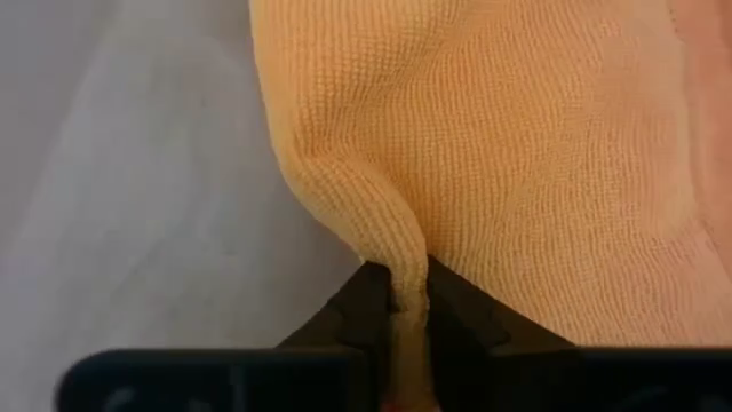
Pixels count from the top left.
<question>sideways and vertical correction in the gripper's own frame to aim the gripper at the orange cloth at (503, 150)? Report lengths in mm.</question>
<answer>right 31 millimetres and up 33 millimetres</answer>
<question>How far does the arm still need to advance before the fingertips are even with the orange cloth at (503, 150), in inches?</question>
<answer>approximately 0.7 inches</answer>
